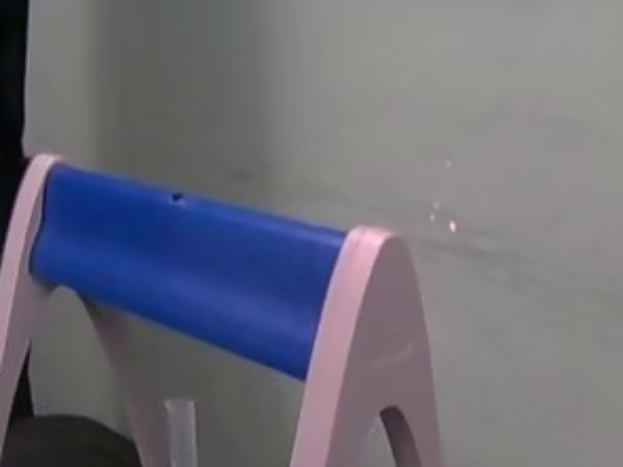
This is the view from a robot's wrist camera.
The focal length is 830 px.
range to the spot at 212,256 - 434 mm
lens-to-spot at 328,408 distance - 354 mm
the spot at 459,5 to the spot at 189,237 dist - 441 mm
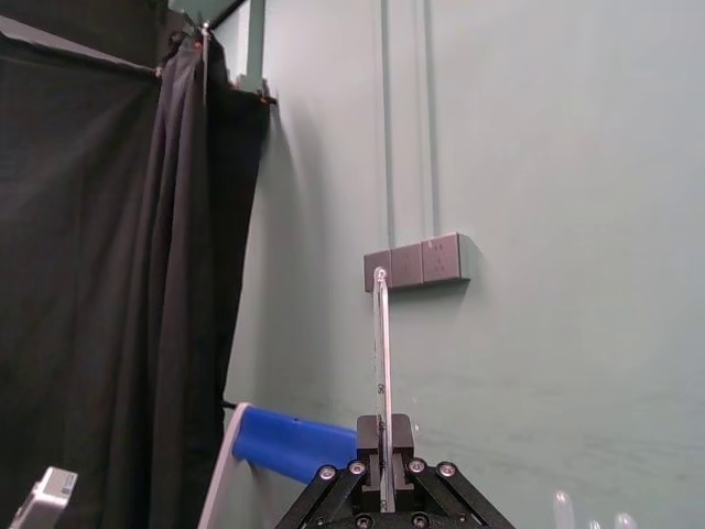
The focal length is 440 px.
range to the spot at 290,104 - 1411 mm
lens-to-spot at 248,407 distance - 658 mm
the spot at 290,104 to the spot at 248,407 dist - 1066 mm
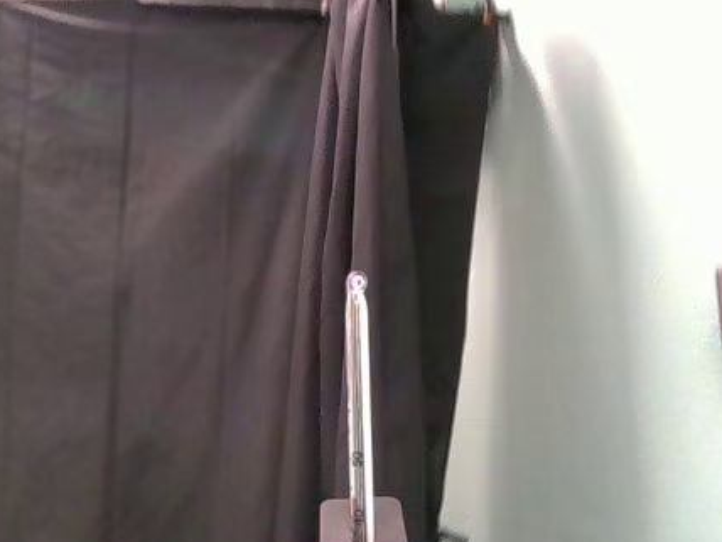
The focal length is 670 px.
range to the spot at 186,276 - 1206 mm
lens-to-spot at 5,326 distance - 1139 mm
the spot at 250,399 to the spot at 215,379 dist - 79 mm
